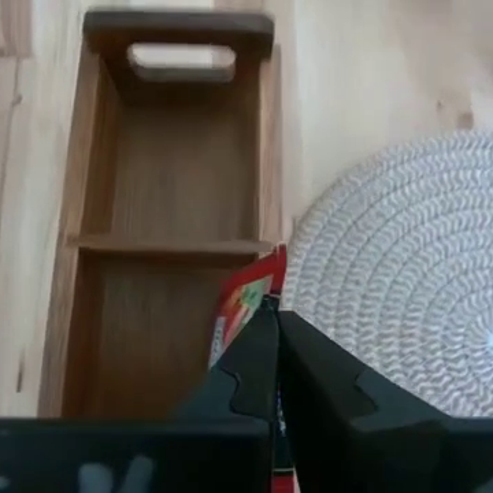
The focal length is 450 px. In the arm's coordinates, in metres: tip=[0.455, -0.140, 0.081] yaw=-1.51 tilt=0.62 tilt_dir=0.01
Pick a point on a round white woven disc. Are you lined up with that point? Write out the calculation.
Round white woven disc: pixel (479, 271)
Spot straight below the gripper: (250, 344)
Offset right in the picture ≈ 0.102 m
Offset up in the picture ≈ 0.032 m
Picture right, in the arm's axes = (cos(yaw), sin(yaw)) = (cos(-1.51), sin(-1.51)) = (0.061, -0.998)
Picture up, in the arm's axes = (-sin(yaw), cos(yaw)) = (0.998, 0.061)
Move = offset right * picture right + offset up * picture up = 0.102 * (0.061, -0.998) + 0.032 * (0.998, 0.061) = (0.038, -0.100) m
Target = tip + move = (0.455, -0.140) + (0.038, -0.100) = (0.493, -0.240) m
Distance to move = sqrt(0.038^2 + (-0.100)^2) = 0.107 m
Lined up (within 0.02 m)? 0.107 >= 0.02, so no
